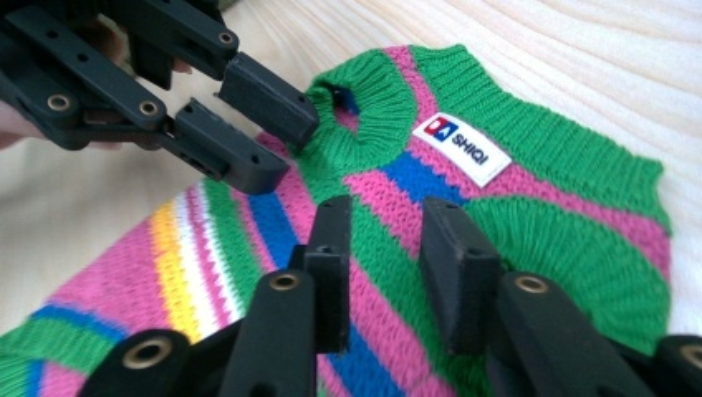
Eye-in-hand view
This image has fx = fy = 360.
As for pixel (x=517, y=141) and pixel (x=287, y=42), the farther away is pixel (x=287, y=42).
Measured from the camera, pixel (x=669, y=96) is 12.5 centimetres away.
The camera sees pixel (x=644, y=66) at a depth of 13.3 centimetres.
